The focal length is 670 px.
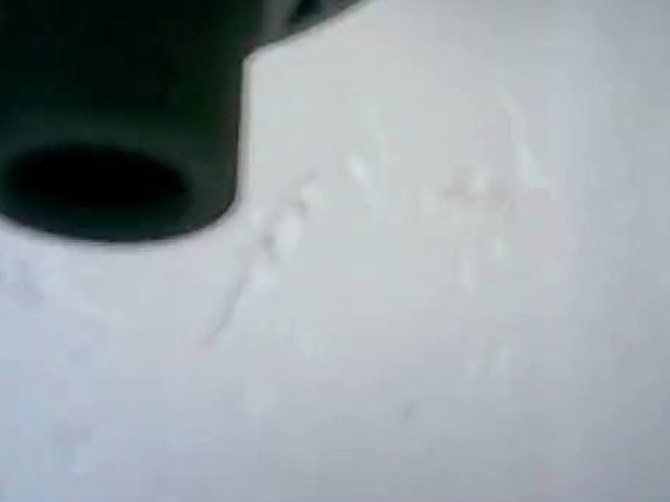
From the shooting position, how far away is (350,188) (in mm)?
218

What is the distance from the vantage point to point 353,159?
0.707ft

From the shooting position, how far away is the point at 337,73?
8.20 inches

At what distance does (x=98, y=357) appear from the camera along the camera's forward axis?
0.238 metres

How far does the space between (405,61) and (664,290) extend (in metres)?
0.116

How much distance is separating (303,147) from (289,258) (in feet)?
0.123

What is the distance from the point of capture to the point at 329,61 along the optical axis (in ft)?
0.680

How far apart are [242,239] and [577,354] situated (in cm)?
12.1

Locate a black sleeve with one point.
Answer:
(103, 102)

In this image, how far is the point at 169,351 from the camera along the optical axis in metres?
0.237

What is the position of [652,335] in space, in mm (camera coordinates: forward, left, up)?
(227, -109, -29)

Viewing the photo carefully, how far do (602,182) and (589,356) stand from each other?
0.061m

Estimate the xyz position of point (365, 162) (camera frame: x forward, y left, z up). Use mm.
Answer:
(216, -10, 29)

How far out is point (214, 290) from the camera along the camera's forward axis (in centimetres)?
23.0

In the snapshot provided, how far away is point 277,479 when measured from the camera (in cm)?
24.8
